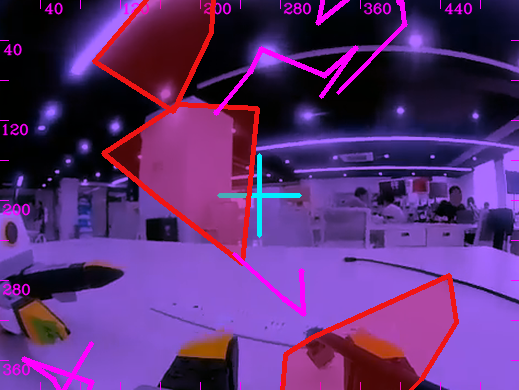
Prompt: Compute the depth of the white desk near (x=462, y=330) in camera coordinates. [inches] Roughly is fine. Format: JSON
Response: {"answer_in": 5}

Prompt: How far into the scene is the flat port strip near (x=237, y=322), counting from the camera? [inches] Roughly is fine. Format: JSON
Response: {"answer_in": 9}

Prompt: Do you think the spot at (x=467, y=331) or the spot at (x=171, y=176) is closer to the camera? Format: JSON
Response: {"answer": "spot at (x=467, y=331)"}

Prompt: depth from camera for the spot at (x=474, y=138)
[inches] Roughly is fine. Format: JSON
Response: {"answer_in": 140}

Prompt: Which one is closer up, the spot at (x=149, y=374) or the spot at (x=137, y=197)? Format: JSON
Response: {"answer": "spot at (x=149, y=374)"}

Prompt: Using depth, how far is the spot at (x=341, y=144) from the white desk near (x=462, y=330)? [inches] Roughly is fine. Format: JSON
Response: {"answer_in": 206}

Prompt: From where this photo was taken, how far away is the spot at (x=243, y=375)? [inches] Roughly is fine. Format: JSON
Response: {"answer_in": 5}

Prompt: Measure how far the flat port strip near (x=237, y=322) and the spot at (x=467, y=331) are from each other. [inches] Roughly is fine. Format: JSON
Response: {"answer_in": 10}

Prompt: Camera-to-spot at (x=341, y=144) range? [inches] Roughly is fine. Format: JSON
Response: {"answer_in": 195}

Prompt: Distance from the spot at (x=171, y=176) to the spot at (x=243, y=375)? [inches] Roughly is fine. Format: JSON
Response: {"answer_in": 117}

